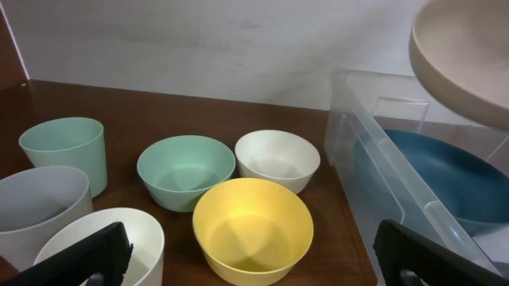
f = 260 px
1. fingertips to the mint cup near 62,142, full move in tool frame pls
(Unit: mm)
left by 236 / down by 64 / forward by 209
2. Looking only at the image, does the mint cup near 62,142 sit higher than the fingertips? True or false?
True.
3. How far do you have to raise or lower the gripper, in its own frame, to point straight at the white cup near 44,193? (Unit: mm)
down by 75
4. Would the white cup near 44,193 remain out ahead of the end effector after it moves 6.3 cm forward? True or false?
True.
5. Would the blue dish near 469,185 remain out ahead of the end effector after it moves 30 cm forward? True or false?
False.
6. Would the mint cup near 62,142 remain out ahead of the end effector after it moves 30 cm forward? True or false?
False.
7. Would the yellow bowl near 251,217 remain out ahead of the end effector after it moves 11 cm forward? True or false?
True.
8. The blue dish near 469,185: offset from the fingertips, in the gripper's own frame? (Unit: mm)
right by 303 / down by 140 / forward by 228
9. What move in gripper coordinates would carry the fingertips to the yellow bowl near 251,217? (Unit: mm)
left by 4 / down by 142 / forward by 167
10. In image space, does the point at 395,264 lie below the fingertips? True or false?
True.
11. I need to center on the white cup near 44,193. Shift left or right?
left
